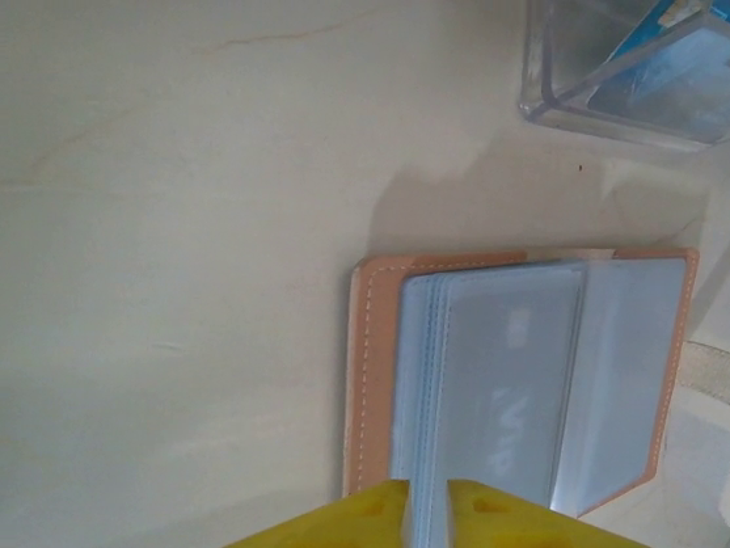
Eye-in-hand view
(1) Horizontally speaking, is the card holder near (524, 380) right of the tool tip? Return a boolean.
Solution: true
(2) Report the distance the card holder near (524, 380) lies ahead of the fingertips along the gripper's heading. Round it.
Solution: 6 centimeters
